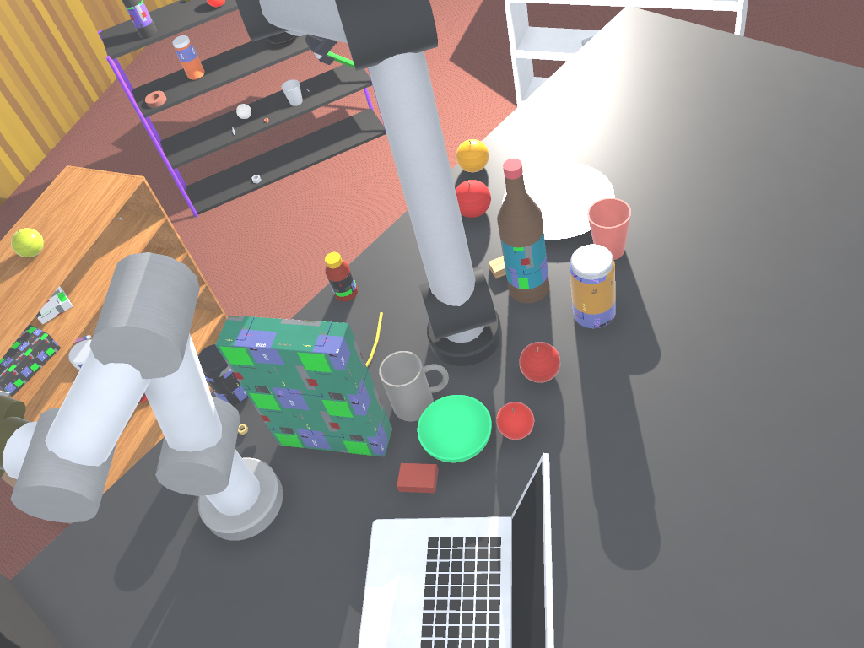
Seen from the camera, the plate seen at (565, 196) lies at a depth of 1.67 m.
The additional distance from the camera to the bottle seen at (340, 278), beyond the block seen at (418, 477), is 0.24 m.
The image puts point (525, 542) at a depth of 1.14 m.
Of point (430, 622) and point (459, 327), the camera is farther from point (459, 327).
